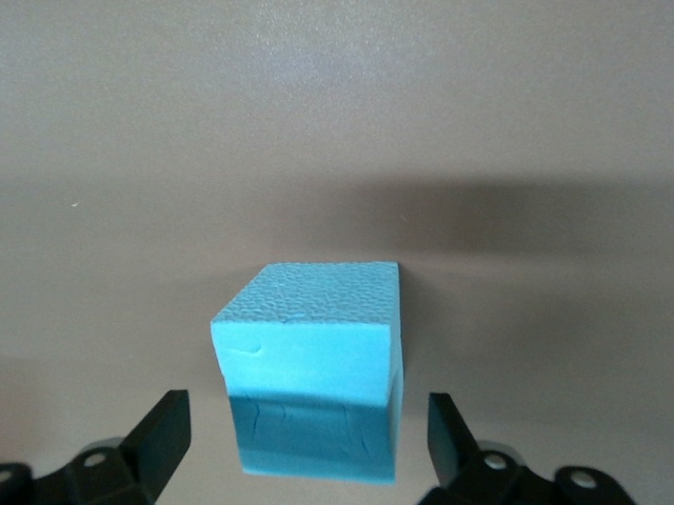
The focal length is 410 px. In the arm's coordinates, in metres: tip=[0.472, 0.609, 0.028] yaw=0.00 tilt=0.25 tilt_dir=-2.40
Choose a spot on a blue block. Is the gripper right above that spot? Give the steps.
Blue block: at (308, 339)
Spot straight below the gripper: (312, 402)
Error right in the image ≈ 0.004 m
Error up in the image ≈ 0.038 m
Image right, in the arm's axes = (cos(yaw), sin(yaw)) = (cos(0.00), sin(0.00)) = (1.000, 0.000)
Image up, in the arm's axes = (-sin(yaw), cos(yaw)) = (0.000, 1.000)
Move = error right × image right + error up × image up = 0.004 × (1.000, 0.000) + 0.038 × (0.000, 1.000) = (0.004, 0.038) m
Goal = tip + move = (0.472, 0.609) + (0.004, 0.038) = (0.476, 0.647) m
Distance to move = √(0.004² + 0.038²) = 0.038 m
Lined up (within 0.02 m)? 0.038 ≥ 0.02, so no
